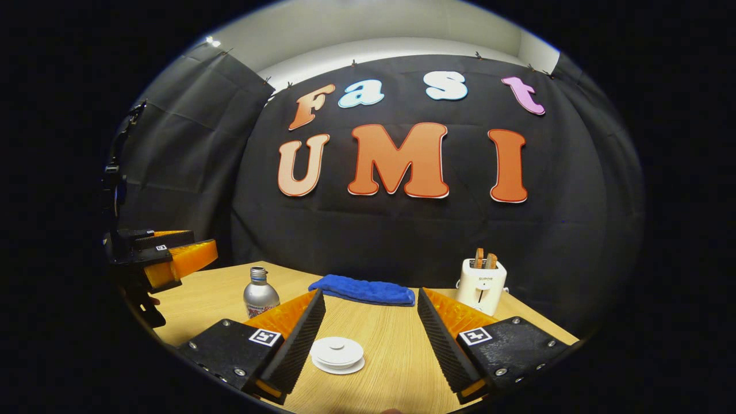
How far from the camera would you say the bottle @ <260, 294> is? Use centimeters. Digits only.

22.2

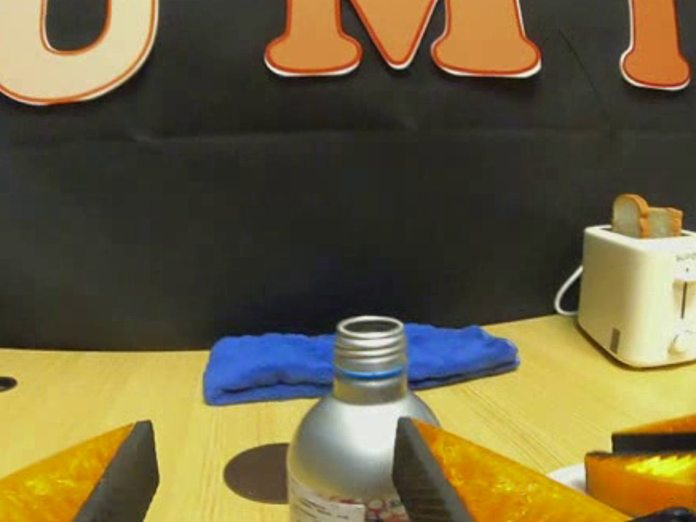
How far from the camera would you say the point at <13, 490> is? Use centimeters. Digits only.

9.1

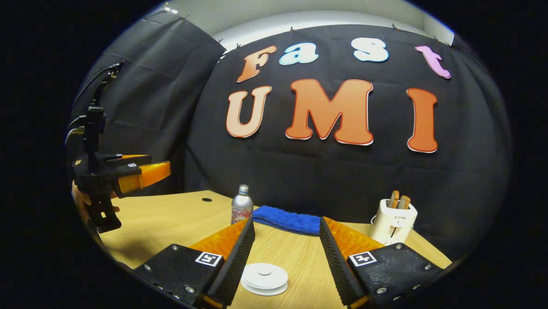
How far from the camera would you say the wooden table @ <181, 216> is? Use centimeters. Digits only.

46.7

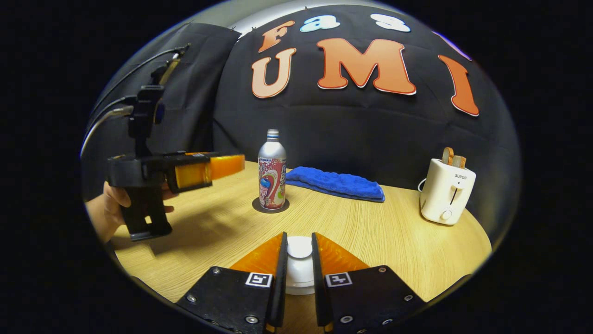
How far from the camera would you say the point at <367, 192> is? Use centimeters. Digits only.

40.0

